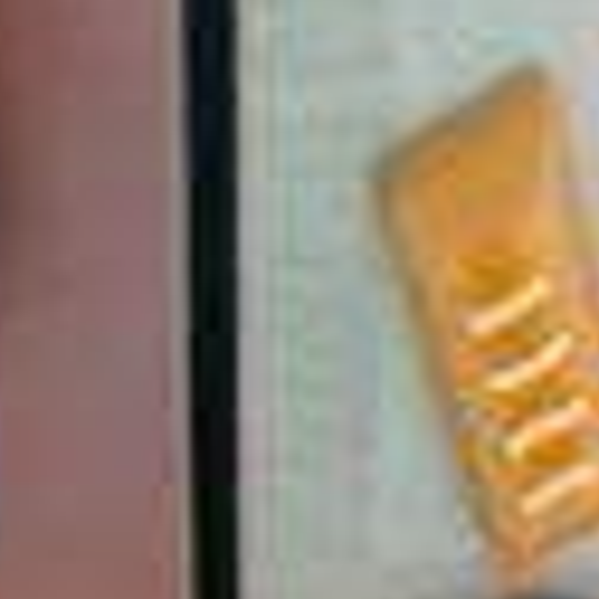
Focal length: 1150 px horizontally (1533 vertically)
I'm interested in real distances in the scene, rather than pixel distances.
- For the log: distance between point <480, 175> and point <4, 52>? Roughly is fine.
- 12 cm
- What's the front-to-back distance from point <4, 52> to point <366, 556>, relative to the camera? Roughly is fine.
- 8 cm
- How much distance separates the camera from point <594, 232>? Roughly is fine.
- 32 cm
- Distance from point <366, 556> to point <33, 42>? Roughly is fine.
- 16 cm
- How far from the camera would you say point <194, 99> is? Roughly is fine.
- 34 cm
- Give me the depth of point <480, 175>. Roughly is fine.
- 30 cm
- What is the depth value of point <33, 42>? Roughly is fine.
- 28 cm
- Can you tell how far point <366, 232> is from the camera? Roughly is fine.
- 32 cm
